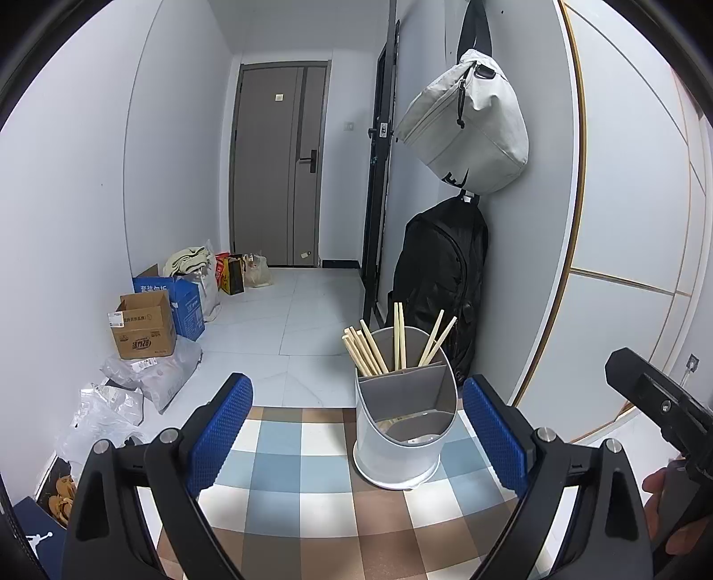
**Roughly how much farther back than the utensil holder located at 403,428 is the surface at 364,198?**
209.3 centimeters

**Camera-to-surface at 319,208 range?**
237.2 centimeters

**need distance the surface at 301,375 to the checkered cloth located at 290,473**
84.8 centimeters

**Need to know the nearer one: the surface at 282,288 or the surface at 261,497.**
the surface at 261,497

